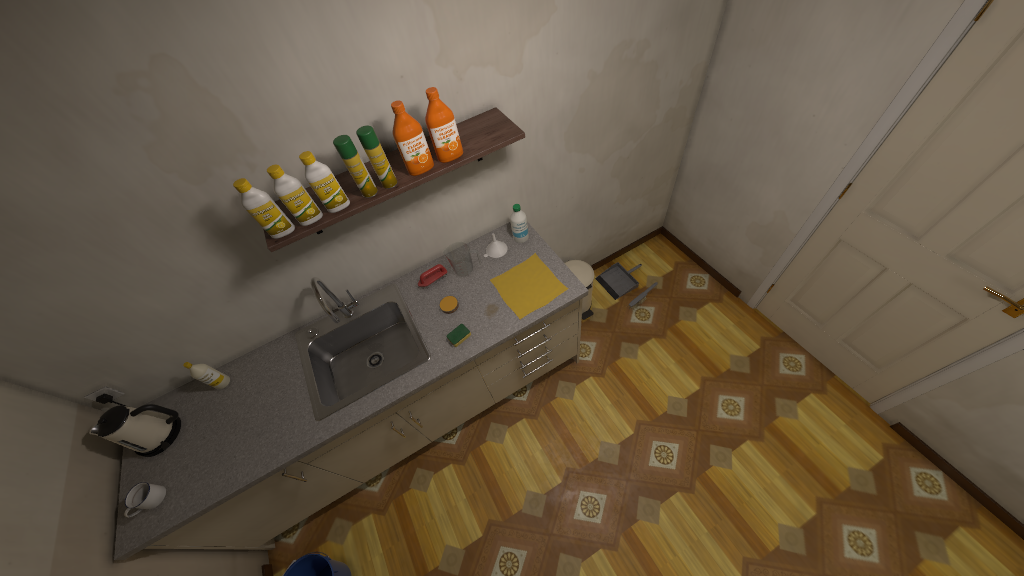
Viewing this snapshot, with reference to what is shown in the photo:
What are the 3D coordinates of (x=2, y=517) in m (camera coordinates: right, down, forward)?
(-1.582, 0.712, 1.171)

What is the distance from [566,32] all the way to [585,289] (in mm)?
1077

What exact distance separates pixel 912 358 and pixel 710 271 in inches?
45.66

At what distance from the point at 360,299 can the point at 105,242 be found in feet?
2.993

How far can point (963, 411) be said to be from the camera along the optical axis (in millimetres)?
1752

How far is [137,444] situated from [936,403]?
3.589m

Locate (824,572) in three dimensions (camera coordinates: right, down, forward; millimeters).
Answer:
(1488, 1355, 1796)

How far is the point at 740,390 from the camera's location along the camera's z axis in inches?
91.22

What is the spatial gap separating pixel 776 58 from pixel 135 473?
10.876ft

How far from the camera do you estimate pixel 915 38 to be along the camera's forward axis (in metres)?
1.321

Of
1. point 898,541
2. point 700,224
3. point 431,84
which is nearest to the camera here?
point 431,84

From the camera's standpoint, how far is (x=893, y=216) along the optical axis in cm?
164.8

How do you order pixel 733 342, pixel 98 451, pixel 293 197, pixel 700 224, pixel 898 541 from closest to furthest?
pixel 293 197 < pixel 98 451 < pixel 898 541 < pixel 733 342 < pixel 700 224

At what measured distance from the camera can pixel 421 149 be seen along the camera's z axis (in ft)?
4.293

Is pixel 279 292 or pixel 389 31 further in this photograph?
pixel 279 292

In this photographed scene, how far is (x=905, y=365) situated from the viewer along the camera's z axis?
6.237 ft

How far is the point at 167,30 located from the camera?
0.970m

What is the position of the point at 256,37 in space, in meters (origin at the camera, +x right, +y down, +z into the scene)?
(-0.721, -0.706, 1.063)

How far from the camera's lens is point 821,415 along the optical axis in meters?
2.183

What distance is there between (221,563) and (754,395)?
9.798ft

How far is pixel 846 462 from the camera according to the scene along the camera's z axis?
6.683ft

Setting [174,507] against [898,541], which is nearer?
[174,507]

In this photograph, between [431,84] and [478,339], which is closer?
[431,84]
